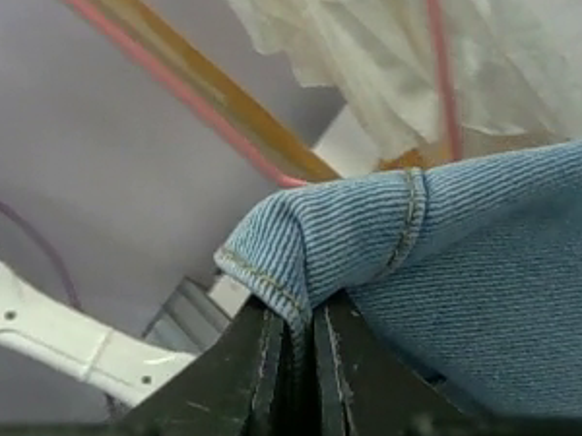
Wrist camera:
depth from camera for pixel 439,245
I'd estimate 14.3 cm.
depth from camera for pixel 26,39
I'd estimate 75.5 cm.
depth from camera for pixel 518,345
I'd estimate 15.6 cm.
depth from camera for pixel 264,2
I'd estimate 54.0 cm.
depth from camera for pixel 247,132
I'd estimate 50.7 cm.
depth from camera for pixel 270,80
I'd estimate 92.4 cm.
